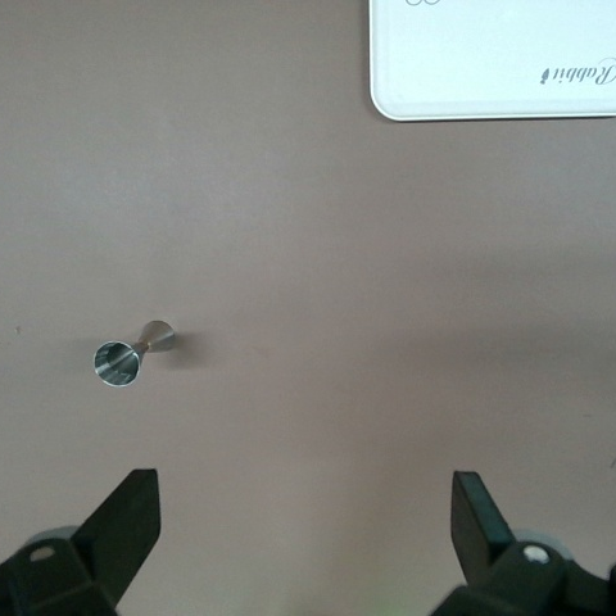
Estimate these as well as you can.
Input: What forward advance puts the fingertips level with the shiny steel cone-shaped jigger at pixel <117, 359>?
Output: 13.8 in
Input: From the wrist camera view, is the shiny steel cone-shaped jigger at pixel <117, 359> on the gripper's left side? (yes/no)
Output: yes
